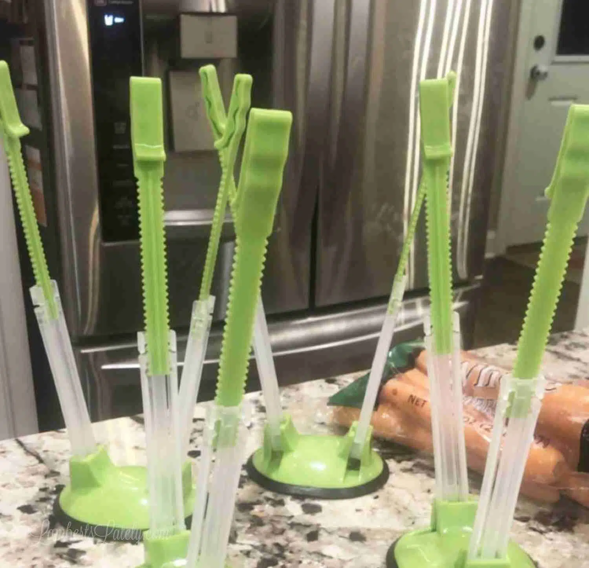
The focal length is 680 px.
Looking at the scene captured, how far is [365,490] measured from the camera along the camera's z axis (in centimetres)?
61

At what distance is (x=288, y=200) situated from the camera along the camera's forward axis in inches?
49.3

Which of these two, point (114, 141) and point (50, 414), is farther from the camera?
point (50, 414)

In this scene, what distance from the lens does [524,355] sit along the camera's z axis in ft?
1.23

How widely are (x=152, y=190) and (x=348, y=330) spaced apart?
1.03 meters

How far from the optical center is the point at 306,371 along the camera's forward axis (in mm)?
1382

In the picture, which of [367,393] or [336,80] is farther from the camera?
[336,80]

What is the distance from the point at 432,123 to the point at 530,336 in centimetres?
15

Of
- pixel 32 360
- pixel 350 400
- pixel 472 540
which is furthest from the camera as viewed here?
pixel 32 360

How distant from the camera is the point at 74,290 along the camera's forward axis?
1159 millimetres

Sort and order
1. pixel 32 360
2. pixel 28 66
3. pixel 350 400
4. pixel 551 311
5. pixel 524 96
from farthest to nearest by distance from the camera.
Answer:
pixel 524 96 → pixel 32 360 → pixel 28 66 → pixel 350 400 → pixel 551 311

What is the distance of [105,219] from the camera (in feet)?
3.76

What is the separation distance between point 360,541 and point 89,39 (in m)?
0.84

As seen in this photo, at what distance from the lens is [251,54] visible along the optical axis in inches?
46.1

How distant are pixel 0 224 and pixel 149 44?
417 millimetres

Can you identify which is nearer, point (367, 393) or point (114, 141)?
point (367, 393)

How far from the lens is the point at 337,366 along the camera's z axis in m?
1.41

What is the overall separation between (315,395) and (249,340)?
0.47 m

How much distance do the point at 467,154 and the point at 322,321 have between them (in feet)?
1.53

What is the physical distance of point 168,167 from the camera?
3.89 ft

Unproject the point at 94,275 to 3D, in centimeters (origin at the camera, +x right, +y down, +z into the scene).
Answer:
(-34, -1, 116)

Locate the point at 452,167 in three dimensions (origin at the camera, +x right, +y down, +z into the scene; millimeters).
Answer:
(327, -242, 1413)

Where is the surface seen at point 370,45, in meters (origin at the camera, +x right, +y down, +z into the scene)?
(0.14, -0.43, 1.23)
